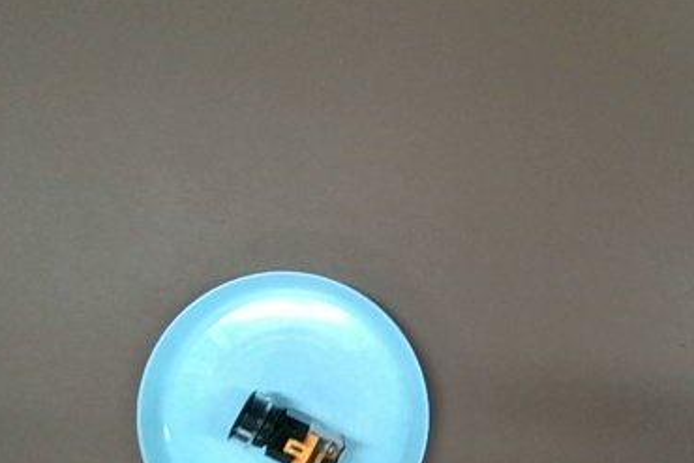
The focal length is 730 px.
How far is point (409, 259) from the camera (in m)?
0.483
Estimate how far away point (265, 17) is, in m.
0.482
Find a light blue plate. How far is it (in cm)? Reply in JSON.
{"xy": [302, 338], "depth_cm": 47.8}
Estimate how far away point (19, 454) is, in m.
0.480
